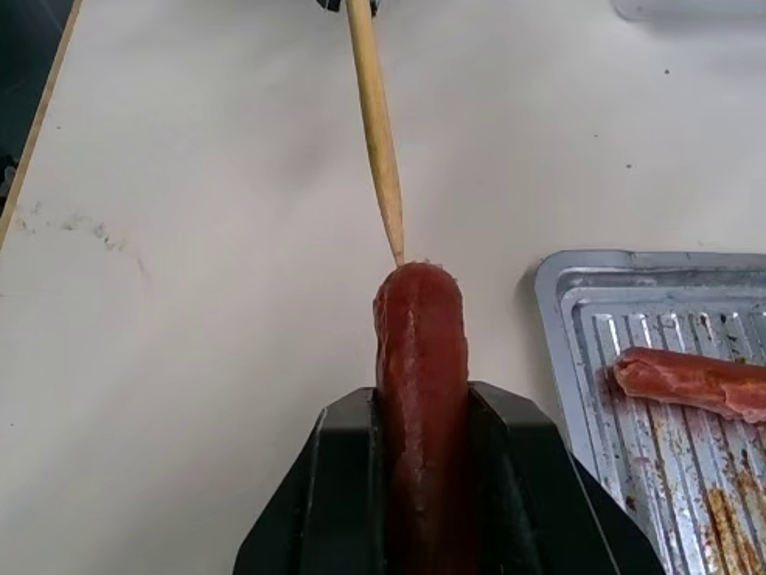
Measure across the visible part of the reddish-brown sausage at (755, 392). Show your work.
Physical span ≈ 1.8 cm
Endpoints: (751, 422), (760, 367)
Span in pixels = √((760 - 751)² + (422 - 367)²) = 56 px
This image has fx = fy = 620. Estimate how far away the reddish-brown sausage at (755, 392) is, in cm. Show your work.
Depth = focal length · physical span / span in pixels = 620 · 1.8 / 56 = 19.9 cm
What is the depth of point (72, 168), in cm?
22.0
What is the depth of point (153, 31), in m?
0.253
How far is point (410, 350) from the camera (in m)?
0.090
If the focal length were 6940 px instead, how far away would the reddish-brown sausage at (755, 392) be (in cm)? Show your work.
Depth = focal length · physical span / span in pixels = 6940 · 1.8 / 56 = 223.1 cm
